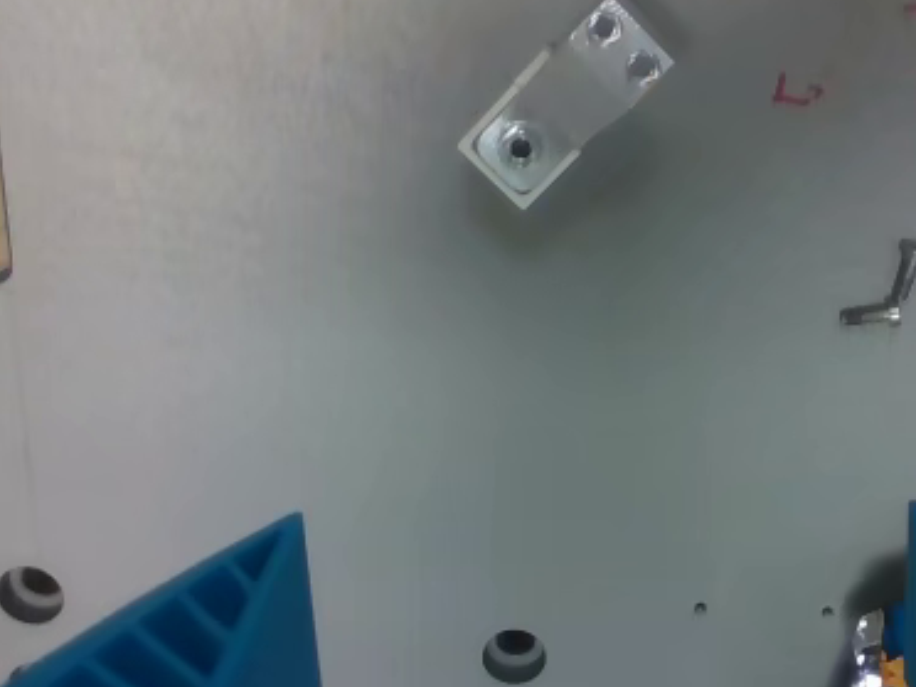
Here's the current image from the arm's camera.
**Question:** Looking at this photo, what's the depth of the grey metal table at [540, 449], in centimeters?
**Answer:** I'd estimate 40.7 centimeters.

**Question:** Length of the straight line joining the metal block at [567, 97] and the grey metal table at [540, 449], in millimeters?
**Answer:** It comes to 103 millimeters.

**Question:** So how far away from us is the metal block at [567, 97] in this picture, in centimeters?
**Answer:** I'd say 34.6 centimeters.

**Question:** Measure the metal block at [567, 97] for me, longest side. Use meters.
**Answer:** About 0.052 meters.

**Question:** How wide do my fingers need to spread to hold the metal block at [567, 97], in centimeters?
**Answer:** Something like 2.1 centimeters.

